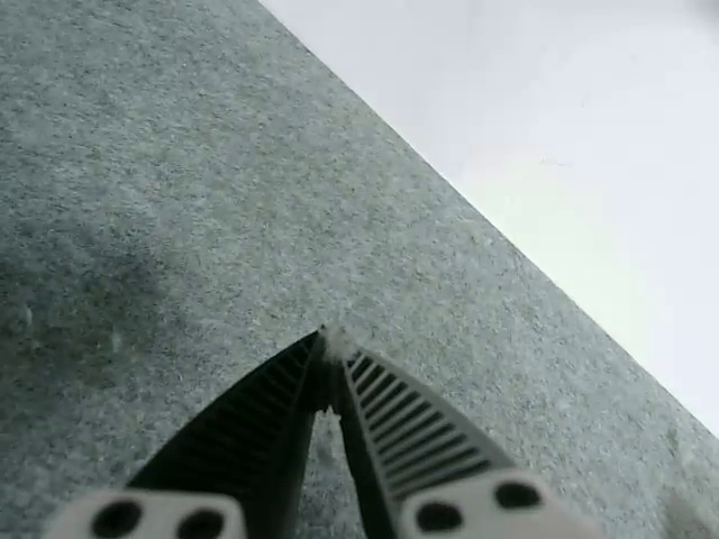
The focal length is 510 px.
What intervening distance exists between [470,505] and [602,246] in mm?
379

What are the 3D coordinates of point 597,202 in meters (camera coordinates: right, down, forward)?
(0.182, -0.051, 0.390)

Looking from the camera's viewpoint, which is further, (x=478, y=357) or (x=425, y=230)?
(x=425, y=230)

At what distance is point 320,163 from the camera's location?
365mm

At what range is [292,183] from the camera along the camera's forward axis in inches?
13.28

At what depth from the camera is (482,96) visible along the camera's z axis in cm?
39.3

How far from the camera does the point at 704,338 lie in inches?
15.71

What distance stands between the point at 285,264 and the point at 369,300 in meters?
0.056

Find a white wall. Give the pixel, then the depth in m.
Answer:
(539, 100), 0.375 m

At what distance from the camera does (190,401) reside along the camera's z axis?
22.1cm

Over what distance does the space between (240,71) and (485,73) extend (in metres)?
0.184

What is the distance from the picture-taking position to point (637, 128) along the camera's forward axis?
353 mm

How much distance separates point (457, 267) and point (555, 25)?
0.179 meters

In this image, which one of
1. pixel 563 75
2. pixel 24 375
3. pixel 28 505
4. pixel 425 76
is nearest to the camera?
pixel 28 505

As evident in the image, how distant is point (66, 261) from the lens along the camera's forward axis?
9.01 inches

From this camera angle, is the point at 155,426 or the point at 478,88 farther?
the point at 478,88

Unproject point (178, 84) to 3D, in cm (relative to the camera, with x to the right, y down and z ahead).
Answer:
(-12.0, -12.1, 33.5)

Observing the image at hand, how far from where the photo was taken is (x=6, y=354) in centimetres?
19.6
